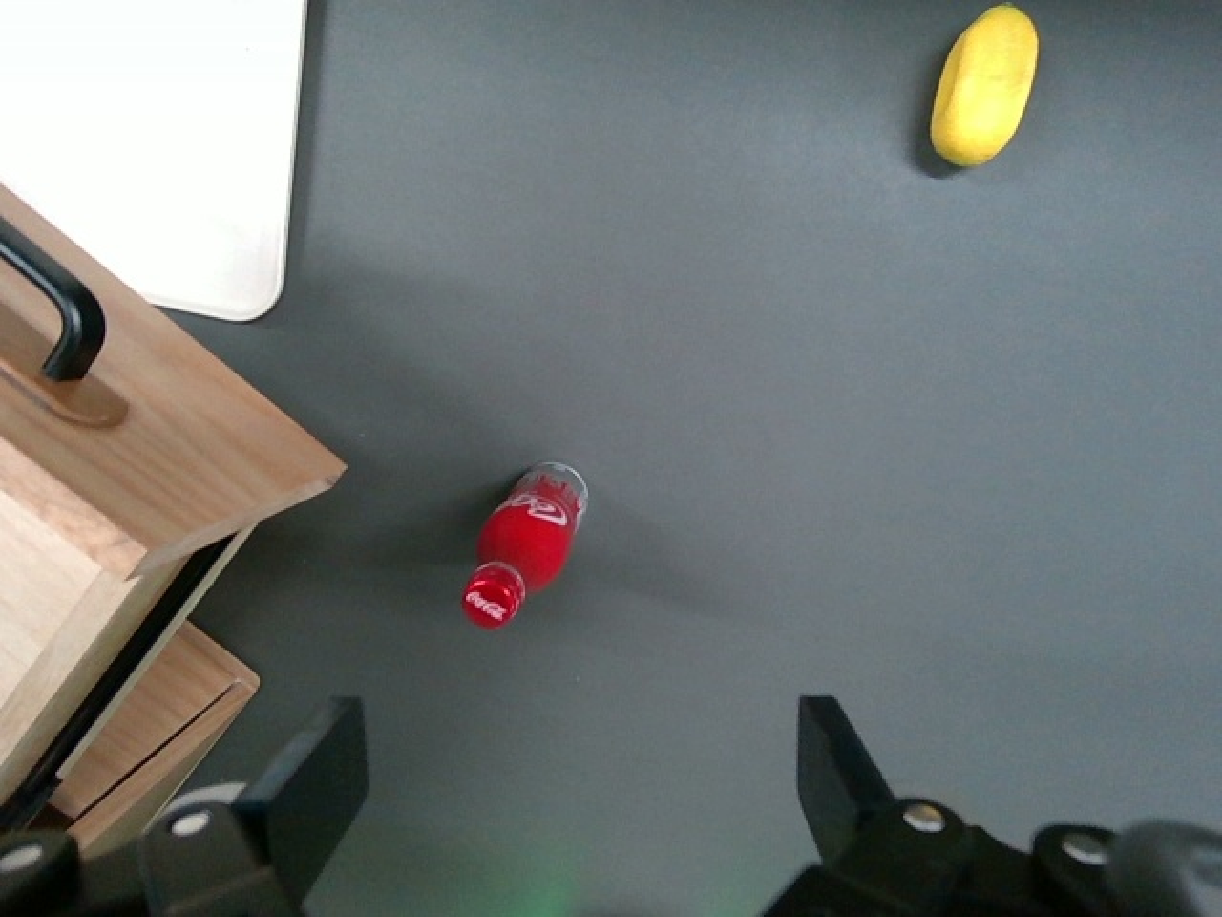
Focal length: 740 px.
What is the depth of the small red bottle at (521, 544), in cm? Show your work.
Real size ≈ 5.0 cm
Edge pixels: (490, 520), (558, 572)
Apparent size = √((558 − 490)² + (572 − 520)²) = 86 px
Depth = focal length × real size / apparent size = 740 × 5.0 / 86 = 43.0 cm
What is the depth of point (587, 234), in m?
0.498
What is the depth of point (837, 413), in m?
0.518
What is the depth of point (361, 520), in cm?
55.9
